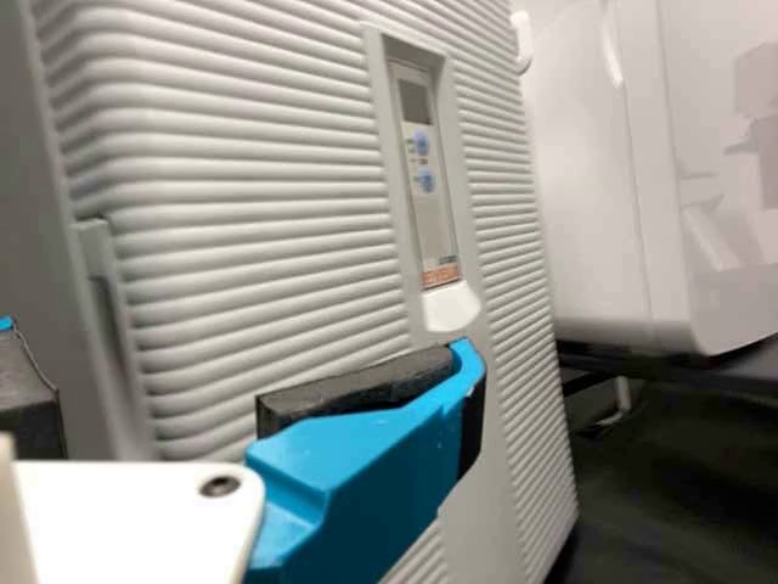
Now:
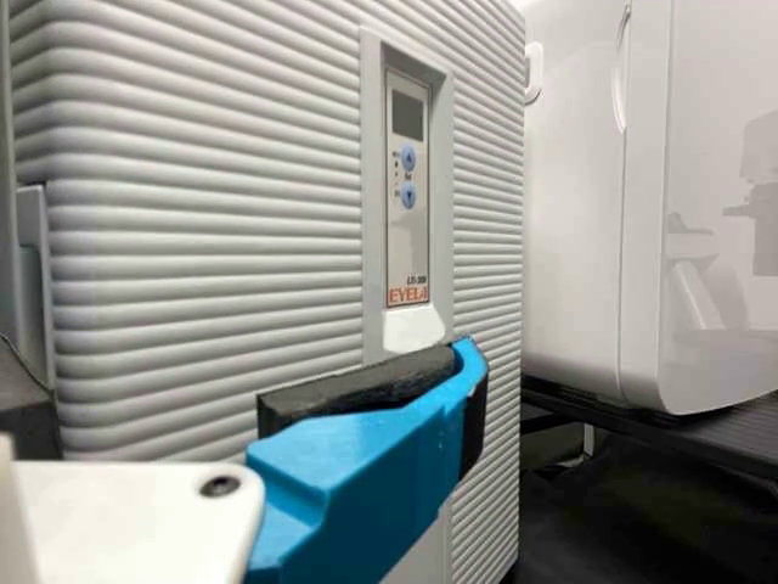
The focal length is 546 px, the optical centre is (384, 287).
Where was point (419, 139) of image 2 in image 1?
[428, 123]
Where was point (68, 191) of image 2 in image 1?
[129, 221]
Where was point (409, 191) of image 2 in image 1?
[426, 175]
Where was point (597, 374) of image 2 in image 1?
[628, 327]
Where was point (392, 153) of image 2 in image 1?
[406, 141]
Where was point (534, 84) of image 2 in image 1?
[524, 53]
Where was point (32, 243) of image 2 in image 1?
[100, 275]
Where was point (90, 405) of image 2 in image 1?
[180, 416]
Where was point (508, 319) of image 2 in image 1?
[535, 286]
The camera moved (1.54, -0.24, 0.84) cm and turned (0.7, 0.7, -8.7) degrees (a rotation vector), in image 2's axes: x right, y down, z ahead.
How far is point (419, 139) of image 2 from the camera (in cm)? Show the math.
Match in image 1: (428, 123)
Lens distortion: small
Corrected for the turn = (428, 123) rotated by (-0.7, -0.7, 8.7) degrees = (445, 138)
Disparity in x = 445 - 419 = 26 px
Pixels from centre = 445 - 384 = 61 px
Depth = (focal length * move right - pixels from centre * move ahead) / disparity = (546 * 1.54 - 61 * 0.84) / 26 = (840.84 - 51.24) / 26 = 789.6 / 26 = 30.4 cm
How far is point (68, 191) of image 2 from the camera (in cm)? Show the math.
Match in image 1: (129, 221)
Lens distortion: small
Corrected for the turn = (129, 221) rotated by (-0.7, -0.7, 8.7) degrees = (134, 189)
Disparity in x = 134 - 68 = 66 px
Pixels from centre = 134 - 384 = -250 px
Depth = (focal length * move right - pixels from centre * move ahead) / disparity = (546 * 1.54 - (-250) * 0.84) / 66 = (840.84 - (-210)) / 66 = 1050.84 / 66 = 15.9 cm
